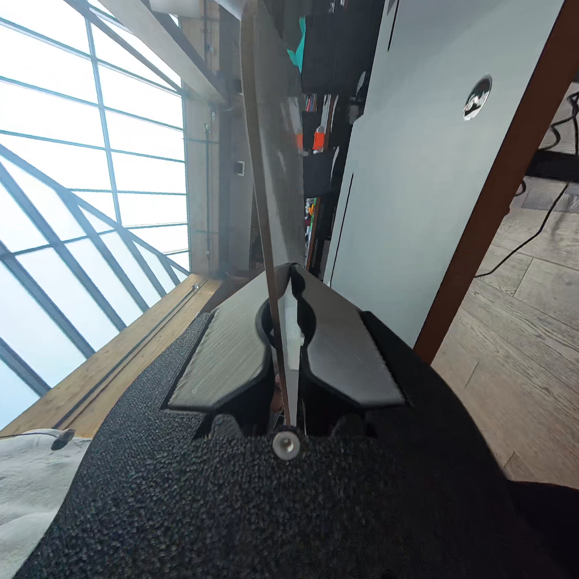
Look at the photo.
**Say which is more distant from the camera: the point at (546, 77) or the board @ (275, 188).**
the point at (546, 77)

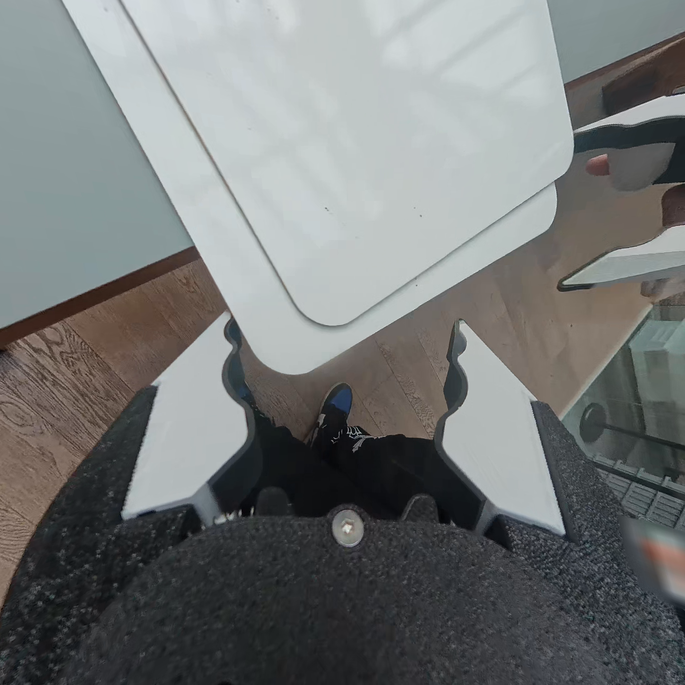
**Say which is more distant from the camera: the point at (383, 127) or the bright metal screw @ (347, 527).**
the point at (383, 127)

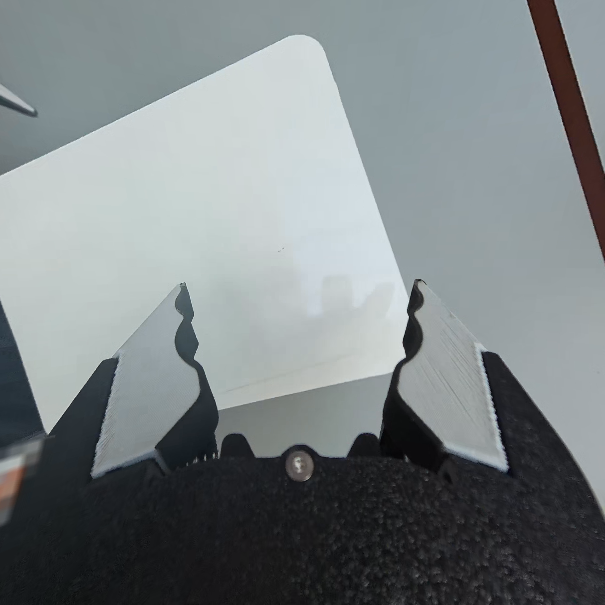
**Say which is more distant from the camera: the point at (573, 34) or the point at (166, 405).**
the point at (573, 34)

